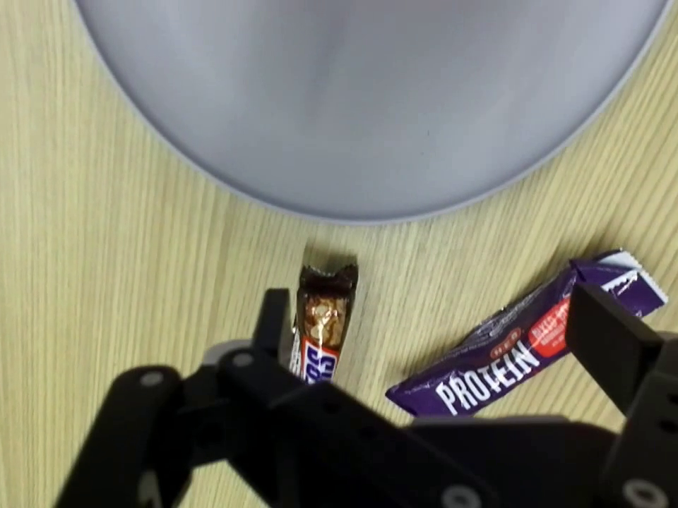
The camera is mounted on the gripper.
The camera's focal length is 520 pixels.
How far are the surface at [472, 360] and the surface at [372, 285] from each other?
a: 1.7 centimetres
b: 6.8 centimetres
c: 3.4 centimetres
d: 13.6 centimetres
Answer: b
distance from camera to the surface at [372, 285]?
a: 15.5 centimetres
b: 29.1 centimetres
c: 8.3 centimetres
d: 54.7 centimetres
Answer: b
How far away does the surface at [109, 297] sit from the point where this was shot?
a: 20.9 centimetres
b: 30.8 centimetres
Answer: b
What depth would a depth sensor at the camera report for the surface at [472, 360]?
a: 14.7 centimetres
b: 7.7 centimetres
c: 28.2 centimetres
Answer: c
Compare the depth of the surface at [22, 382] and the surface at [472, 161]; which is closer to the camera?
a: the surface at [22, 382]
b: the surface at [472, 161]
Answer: b
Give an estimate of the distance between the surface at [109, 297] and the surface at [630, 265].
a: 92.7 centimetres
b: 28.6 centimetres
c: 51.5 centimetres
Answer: b
